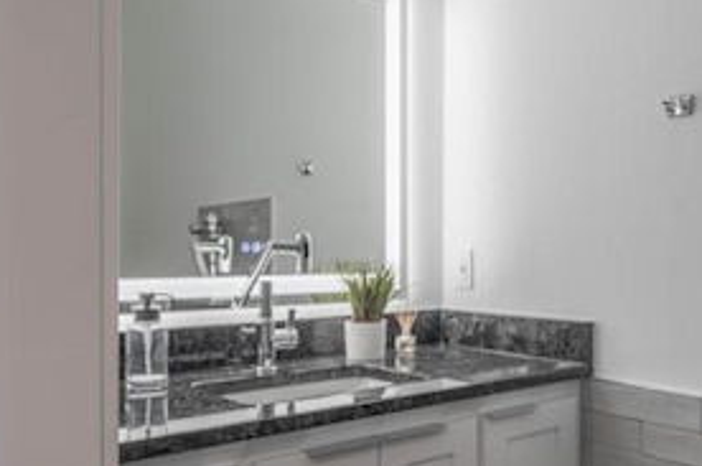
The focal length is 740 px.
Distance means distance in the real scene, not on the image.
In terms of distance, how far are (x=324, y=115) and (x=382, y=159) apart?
22 cm

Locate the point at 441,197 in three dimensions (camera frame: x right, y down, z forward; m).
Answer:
(0.30, -0.11, 2.36)

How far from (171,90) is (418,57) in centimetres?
76

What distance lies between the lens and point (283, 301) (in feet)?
7.09

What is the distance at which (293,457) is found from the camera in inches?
56.4

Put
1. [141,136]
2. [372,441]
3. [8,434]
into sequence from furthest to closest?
[141,136] → [372,441] → [8,434]

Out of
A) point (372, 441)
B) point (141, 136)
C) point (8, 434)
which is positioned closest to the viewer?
point (8, 434)

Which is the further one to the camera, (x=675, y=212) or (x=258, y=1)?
(x=258, y=1)

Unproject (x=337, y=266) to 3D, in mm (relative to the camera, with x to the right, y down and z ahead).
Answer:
(-25, 100, 2252)

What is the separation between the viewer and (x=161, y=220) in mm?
1998

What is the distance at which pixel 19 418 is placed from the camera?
24.4 inches

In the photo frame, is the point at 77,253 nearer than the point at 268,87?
Yes

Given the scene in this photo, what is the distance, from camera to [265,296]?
201cm

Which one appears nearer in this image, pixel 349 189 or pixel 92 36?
pixel 92 36

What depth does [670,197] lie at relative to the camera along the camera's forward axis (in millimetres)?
1650

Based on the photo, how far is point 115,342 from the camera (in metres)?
0.69

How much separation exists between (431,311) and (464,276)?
16 cm

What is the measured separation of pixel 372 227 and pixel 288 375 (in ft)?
1.98

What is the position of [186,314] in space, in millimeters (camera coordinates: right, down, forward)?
(-395, 208, 1995)

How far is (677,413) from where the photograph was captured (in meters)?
1.60

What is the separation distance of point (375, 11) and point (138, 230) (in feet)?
3.22

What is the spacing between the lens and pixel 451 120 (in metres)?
2.35

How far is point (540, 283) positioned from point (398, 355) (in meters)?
0.45
